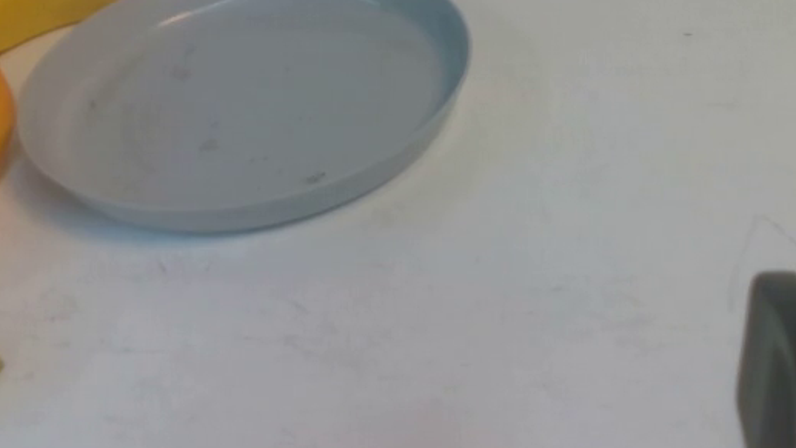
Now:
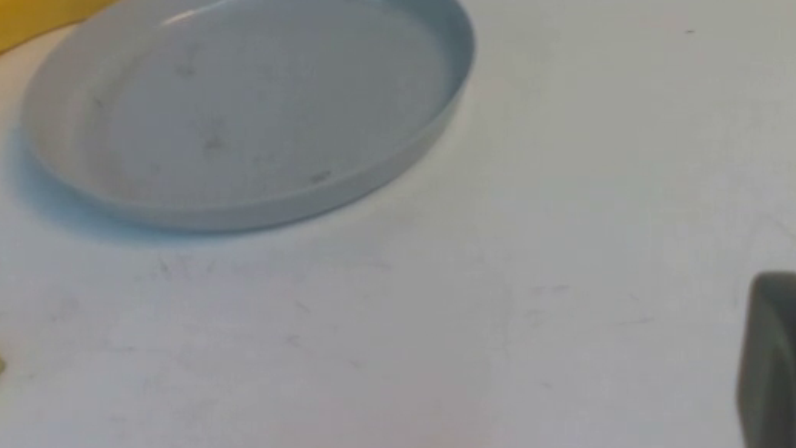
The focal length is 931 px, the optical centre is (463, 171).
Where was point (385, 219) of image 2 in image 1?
[381, 220]
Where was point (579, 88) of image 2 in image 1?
[574, 90]
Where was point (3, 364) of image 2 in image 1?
[1, 364]
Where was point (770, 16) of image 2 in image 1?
[764, 18]
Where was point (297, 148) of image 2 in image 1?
[294, 149]
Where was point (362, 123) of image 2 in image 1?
[358, 125]
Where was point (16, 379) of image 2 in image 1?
[13, 380]
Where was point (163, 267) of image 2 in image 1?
[160, 268]
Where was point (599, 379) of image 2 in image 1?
[594, 379]
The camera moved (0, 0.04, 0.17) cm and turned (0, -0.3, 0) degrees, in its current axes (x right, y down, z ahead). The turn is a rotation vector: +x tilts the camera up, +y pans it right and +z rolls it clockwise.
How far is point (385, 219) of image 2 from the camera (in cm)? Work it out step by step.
Match in image 1: (381, 220)
Lens distortion: small
Without the rotation = (381, 220) rotated by (0, 0.3, 0) degrees = (386, 220)
Disparity in x = 386 − 385 = 1 px, too small to triangulate
Depth by eye ≈ 35.3 cm
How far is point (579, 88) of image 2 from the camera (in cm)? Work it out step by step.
Match in image 1: (574, 90)
Lens distortion: small
Without the rotation = (574, 90) rotated by (0, 0.3, 0) degrees = (579, 90)
Disparity in y = 90 − 88 = 2 px, too small to triangulate
Depth by eye ≈ 41.3 cm
